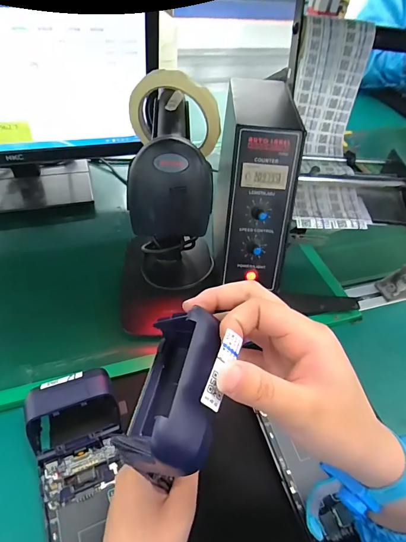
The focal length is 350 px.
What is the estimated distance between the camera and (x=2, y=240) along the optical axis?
0.536 metres

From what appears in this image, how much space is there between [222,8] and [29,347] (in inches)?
46.44

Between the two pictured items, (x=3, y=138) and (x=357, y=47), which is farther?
(x=3, y=138)

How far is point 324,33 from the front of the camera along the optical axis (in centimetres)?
39.8

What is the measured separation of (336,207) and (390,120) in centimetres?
99.3

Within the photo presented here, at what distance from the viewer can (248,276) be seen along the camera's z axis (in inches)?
16.02

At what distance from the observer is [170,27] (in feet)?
3.909

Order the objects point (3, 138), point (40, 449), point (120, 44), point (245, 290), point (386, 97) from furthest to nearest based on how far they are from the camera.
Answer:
point (386, 97) → point (3, 138) → point (120, 44) → point (40, 449) → point (245, 290)

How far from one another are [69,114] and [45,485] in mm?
465

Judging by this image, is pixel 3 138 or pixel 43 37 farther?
pixel 3 138

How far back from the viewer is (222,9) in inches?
43.53

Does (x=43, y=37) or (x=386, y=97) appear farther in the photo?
(x=386, y=97)

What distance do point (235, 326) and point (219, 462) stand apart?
0.212m

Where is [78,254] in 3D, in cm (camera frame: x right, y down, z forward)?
(-20.4, -2.7, 57.1)

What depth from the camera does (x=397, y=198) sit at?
0.423 meters

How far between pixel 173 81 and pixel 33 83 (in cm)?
23.6

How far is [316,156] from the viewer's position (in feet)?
1.477

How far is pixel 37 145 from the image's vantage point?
52.5 cm

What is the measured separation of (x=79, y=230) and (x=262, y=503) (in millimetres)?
449

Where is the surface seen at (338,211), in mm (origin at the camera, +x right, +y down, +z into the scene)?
(155, -68, 401)

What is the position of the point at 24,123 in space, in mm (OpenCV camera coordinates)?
(-255, -211, 500)

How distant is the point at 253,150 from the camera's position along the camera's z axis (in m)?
0.358

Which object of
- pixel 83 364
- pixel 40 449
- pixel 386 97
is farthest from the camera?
pixel 386 97
